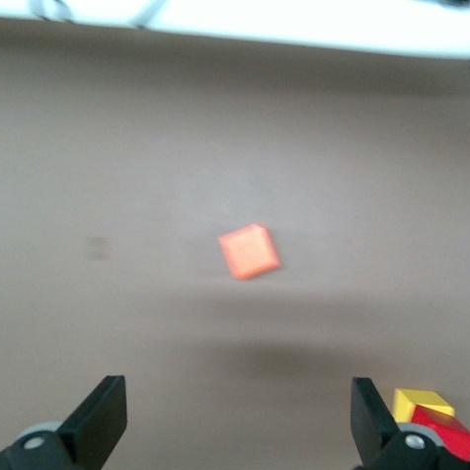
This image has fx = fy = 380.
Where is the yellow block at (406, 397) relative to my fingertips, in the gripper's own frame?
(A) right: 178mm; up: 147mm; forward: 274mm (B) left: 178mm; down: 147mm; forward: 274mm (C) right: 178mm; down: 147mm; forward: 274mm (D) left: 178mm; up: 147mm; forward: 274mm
(C) right: 178mm; down: 147mm; forward: 274mm

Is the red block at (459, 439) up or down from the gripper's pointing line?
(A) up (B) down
(B) down

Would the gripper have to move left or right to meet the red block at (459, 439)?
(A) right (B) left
(A) right

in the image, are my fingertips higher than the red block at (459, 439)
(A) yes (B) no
(A) yes

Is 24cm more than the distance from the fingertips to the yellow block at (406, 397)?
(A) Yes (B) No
(B) No

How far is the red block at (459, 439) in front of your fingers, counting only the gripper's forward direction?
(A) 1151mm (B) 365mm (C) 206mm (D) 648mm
(C) 206mm

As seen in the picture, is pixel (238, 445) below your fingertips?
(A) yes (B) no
(A) yes

